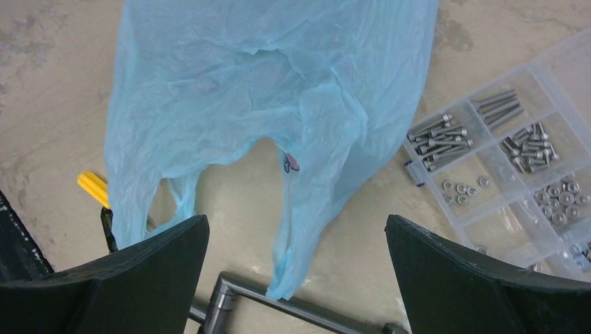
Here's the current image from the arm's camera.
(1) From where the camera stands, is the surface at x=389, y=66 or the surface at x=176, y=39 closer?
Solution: the surface at x=389, y=66
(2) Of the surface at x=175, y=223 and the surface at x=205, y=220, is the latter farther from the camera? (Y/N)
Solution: N
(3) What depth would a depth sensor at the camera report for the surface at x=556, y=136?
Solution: 11 in
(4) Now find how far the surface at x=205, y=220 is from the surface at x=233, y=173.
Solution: 8 in
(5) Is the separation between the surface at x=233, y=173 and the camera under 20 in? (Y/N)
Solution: Y
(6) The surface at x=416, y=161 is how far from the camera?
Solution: 11 in
